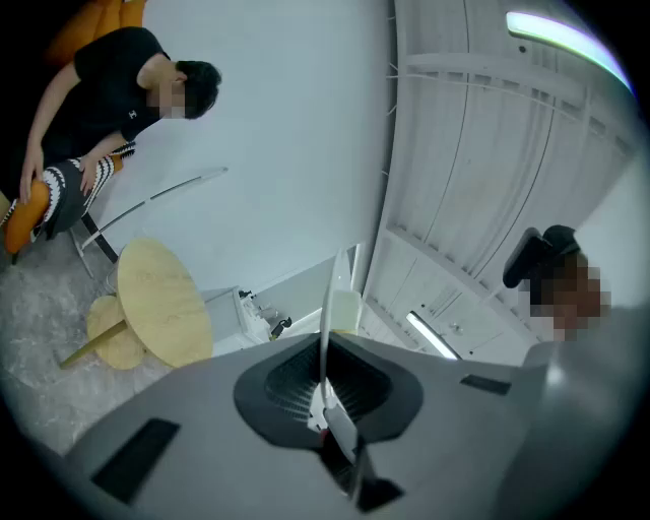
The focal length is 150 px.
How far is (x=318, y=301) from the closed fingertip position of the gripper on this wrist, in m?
2.41

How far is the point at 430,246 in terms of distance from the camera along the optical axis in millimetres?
1512

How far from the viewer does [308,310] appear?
242.6cm

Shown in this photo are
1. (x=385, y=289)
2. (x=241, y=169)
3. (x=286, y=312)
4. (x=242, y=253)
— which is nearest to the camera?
(x=241, y=169)

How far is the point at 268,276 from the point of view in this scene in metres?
1.47

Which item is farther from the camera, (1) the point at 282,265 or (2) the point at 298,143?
(1) the point at 282,265

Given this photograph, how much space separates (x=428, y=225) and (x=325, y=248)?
45.04 inches

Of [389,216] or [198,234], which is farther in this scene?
[389,216]

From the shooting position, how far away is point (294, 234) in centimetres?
135.2

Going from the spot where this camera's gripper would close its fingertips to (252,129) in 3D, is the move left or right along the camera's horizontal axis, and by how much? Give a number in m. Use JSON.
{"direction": "left", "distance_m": 0.466}

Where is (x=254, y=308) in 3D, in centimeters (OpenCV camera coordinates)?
(-80.2, 52.1, 152.0)

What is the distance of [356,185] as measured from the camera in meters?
1.42

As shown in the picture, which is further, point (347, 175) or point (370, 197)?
point (370, 197)

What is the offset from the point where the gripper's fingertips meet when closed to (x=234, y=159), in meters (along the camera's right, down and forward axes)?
(-0.586, -0.669, 0.640)

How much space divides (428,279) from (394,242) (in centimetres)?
64.0

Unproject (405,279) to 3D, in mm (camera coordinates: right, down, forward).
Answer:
(1083, 276, 2007)

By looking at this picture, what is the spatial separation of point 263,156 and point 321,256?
3.771 feet

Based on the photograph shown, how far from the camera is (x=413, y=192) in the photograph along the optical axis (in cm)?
140.7

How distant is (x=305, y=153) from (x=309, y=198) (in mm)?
358

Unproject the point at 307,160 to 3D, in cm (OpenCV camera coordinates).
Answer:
(-16.0, -74.3, 101.9)

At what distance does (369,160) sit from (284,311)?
6.990 feet

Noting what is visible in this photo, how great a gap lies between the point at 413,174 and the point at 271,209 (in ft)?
4.59

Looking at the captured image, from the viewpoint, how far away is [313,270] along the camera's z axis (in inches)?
76.09

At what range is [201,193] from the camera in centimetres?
74.3

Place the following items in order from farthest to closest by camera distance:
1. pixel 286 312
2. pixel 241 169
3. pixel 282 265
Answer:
pixel 286 312, pixel 282 265, pixel 241 169

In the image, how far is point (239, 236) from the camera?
1066mm

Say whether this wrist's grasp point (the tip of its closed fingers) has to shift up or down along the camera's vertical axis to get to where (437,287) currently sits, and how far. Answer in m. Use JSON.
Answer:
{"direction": "down", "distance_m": 0.281}
